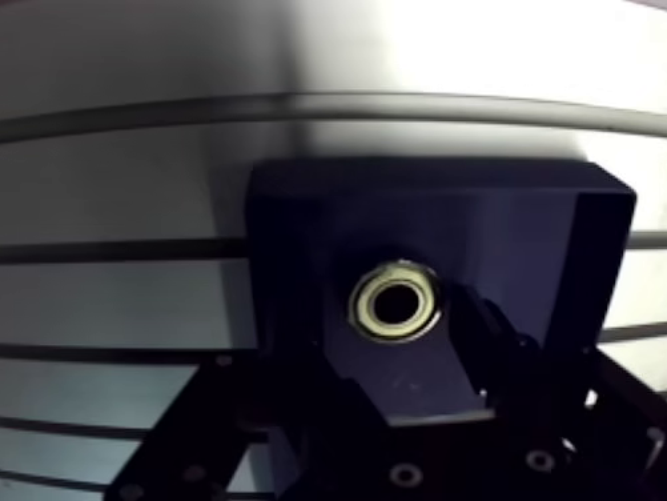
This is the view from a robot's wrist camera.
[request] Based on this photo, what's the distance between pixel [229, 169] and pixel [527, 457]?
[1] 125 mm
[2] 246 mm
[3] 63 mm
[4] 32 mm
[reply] 1
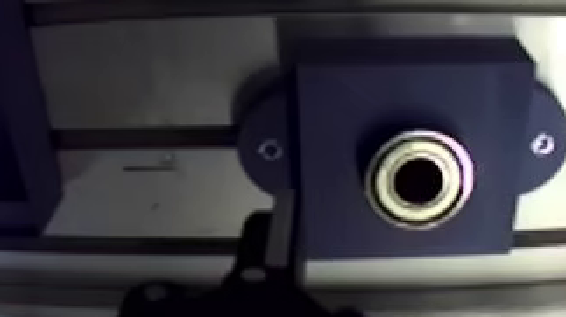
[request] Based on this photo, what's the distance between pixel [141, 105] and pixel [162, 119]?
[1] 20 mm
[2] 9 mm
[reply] 2
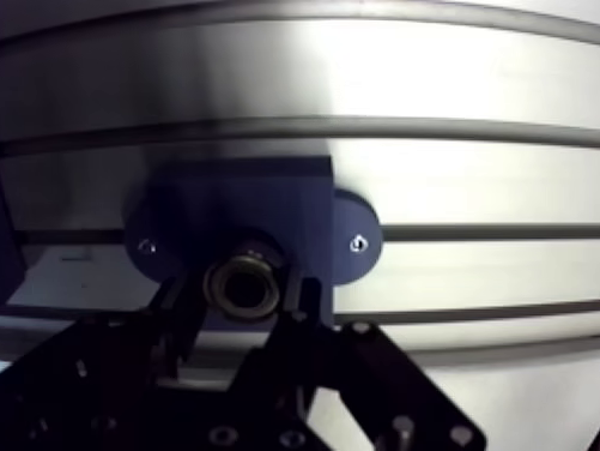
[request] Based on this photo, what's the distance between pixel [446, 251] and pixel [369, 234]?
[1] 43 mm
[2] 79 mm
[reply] 1
